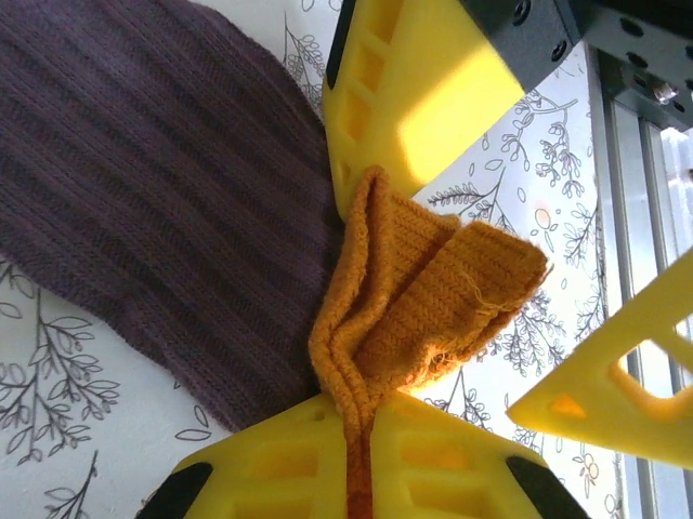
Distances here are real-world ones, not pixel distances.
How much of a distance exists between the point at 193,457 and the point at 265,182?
6.7cm

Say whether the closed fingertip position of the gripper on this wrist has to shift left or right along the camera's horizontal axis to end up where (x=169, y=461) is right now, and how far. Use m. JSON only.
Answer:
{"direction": "left", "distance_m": 0.043}

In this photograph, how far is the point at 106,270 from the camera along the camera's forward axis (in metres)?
0.089

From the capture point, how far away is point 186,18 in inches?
4.29

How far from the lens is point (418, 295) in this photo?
9.4cm

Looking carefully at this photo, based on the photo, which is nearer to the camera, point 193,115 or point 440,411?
point 440,411

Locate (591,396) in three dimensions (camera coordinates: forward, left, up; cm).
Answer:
(6.7, -3.9, -2.2)

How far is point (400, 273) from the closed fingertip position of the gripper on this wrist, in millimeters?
33

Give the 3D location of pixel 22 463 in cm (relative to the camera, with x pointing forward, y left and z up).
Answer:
(8.4, 6.6, -4.1)

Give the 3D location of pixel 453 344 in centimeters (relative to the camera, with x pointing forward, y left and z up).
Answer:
(8.7, -2.1, -1.7)

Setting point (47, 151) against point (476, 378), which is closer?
point (47, 151)

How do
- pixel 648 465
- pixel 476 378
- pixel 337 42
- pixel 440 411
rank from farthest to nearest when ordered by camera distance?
1. pixel 648 465
2. pixel 476 378
3. pixel 337 42
4. pixel 440 411

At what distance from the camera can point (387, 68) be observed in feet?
0.304

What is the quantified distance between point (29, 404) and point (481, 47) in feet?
0.418

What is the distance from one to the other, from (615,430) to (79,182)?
11.2cm

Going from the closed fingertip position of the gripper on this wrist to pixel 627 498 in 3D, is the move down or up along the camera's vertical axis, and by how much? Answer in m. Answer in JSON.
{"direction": "down", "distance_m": 0.055}

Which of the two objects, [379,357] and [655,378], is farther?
[655,378]

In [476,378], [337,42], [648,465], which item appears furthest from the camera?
[648,465]

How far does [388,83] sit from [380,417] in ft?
0.230

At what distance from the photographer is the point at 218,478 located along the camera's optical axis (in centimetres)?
6.1

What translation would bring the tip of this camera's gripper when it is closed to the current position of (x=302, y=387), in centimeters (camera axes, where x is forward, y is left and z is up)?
(0.1, 1.2, 0.6)

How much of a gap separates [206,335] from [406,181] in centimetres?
6.5

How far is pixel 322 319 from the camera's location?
0.087 meters

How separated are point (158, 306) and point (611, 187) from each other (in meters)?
0.210

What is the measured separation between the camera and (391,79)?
92 millimetres

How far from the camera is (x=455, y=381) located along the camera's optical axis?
135 mm

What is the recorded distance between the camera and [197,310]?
0.093 meters
